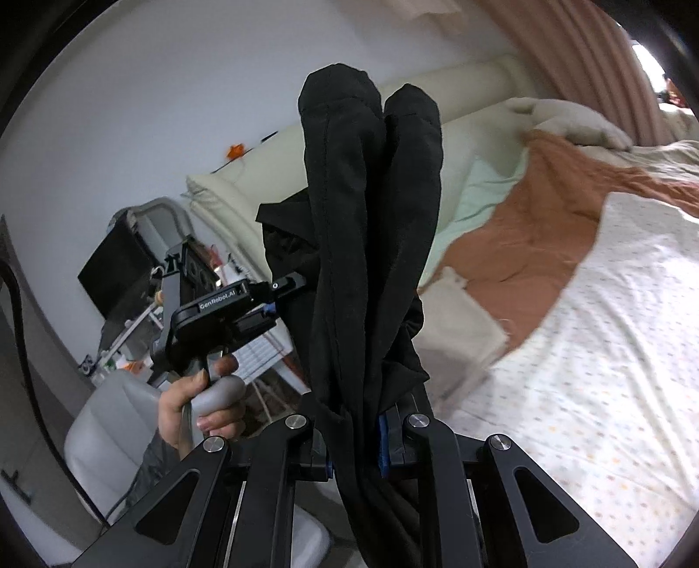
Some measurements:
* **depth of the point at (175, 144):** 27.5 in
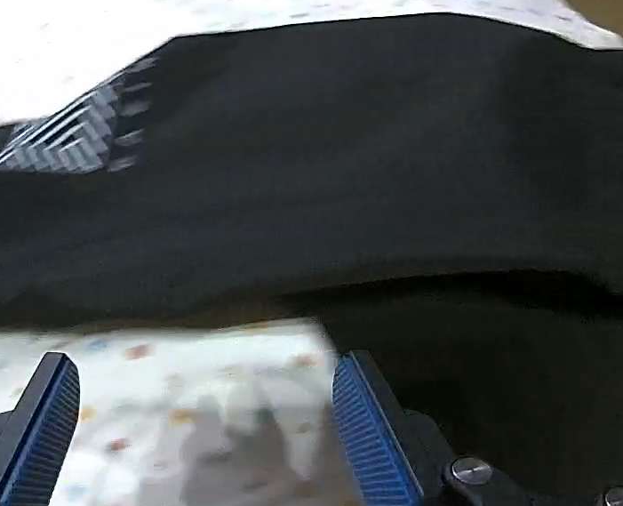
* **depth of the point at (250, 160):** 8.6 in
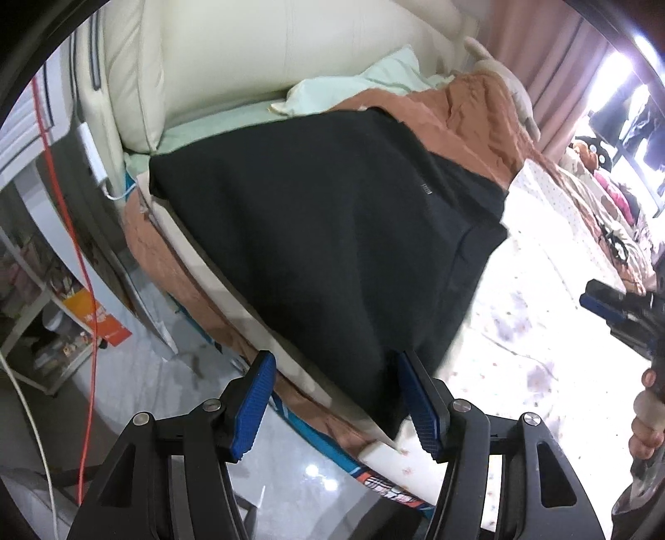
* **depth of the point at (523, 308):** 9.5 in
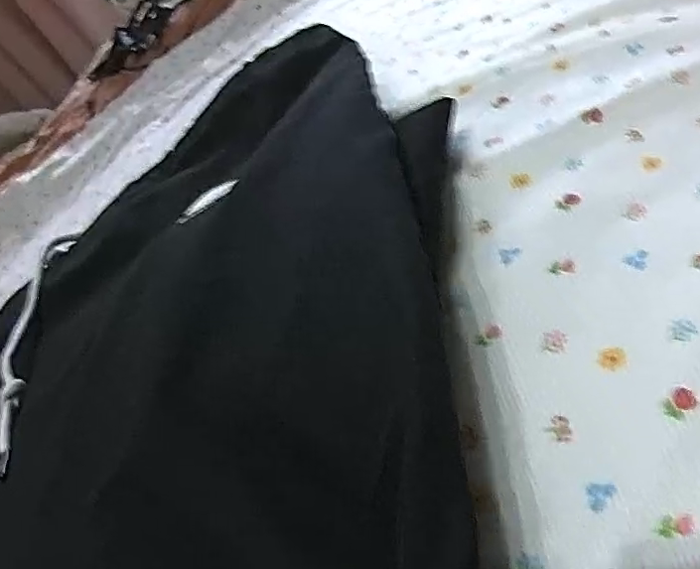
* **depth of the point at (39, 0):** 55.3 in
